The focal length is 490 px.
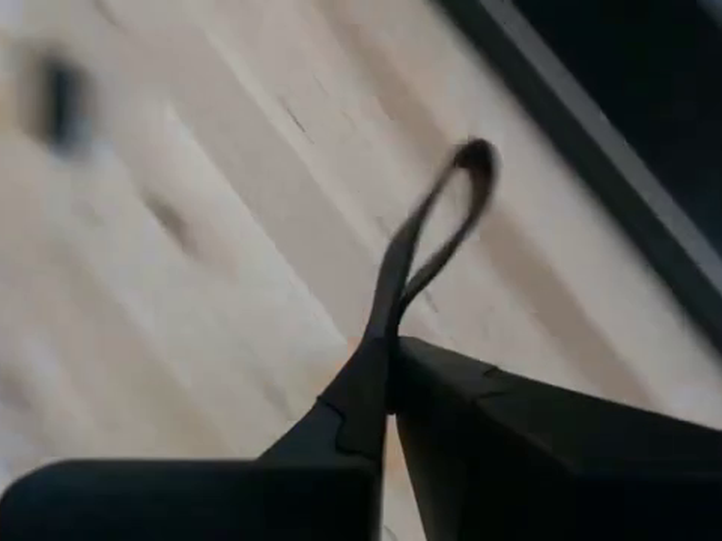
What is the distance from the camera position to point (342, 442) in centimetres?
6.0

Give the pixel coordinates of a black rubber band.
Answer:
[433, 242]

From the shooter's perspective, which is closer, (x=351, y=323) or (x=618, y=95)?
(x=351, y=323)

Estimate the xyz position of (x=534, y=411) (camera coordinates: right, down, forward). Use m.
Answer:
(0.022, 0.018, 0.063)

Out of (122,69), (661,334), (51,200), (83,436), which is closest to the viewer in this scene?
(83,436)

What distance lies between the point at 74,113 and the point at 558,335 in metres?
0.319

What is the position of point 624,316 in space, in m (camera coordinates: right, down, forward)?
(0.166, 0.029, 0.314)

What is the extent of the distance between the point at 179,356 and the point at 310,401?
76 mm

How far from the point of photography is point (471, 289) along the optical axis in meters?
0.299

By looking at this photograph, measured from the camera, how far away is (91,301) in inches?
10.18

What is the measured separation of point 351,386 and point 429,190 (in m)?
0.244

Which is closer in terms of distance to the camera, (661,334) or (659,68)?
(661,334)

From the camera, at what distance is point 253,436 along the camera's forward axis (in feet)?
0.851

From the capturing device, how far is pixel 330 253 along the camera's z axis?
28.8 centimetres

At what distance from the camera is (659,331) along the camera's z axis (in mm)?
316

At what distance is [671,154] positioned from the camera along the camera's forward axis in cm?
36.6

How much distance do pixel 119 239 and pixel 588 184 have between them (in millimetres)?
292

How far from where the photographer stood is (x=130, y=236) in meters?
0.269
